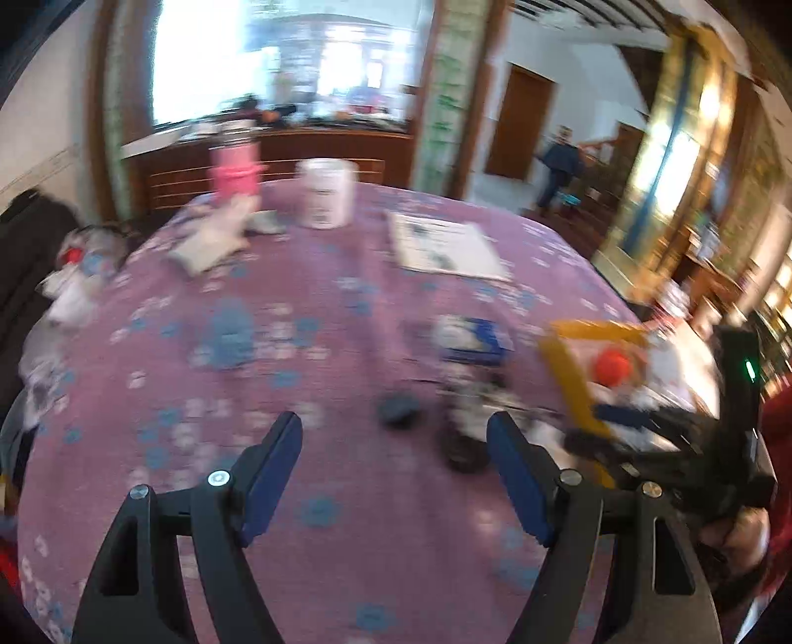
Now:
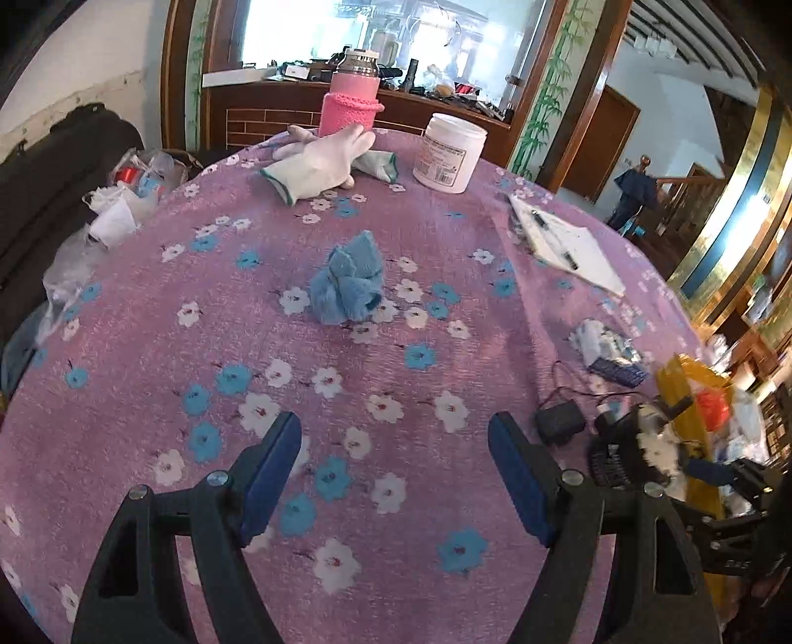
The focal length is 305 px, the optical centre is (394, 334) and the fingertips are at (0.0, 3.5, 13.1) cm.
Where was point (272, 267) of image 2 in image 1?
[186, 333]
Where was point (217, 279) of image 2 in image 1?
[150, 350]
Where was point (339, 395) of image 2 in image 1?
[231, 415]
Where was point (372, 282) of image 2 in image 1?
[238, 335]
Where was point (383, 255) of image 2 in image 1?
[258, 307]
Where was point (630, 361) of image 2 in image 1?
[487, 343]
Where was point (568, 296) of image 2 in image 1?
[433, 296]
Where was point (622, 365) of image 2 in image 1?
[471, 350]
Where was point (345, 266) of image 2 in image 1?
[222, 327]
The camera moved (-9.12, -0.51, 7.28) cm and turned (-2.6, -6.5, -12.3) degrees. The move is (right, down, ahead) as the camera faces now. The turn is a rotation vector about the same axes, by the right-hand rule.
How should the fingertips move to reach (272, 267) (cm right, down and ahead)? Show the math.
In image 1: (186, 333)
Lens distortion: too large to triangulate
Estimated depth ≈ 22.3 cm
Right of the camera ≈ -9.7 cm
Down from the camera ≈ -5.3 cm
Offset = (right, down, depth) - fingertips = (-9.7, -5.3, 22.3) - (0.0, 3.5, 13.1) = (-9.7, -8.8, 9.2) cm
If I closed now, would that point be between the fingertips? no
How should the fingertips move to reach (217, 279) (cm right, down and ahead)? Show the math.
In image 1: (150, 350)
Lens distortion: too large to triangulate
Estimated depth ≈ 20.1 cm
Right of the camera ≈ -13.5 cm
Down from the camera ≈ -4.2 cm
Offset = (right, down, depth) - fingertips = (-13.5, -4.2, 20.1) - (0.0, 3.5, 13.1) = (-13.5, -7.7, 7.0) cm
If I closed now, would that point be between the fingertips? no
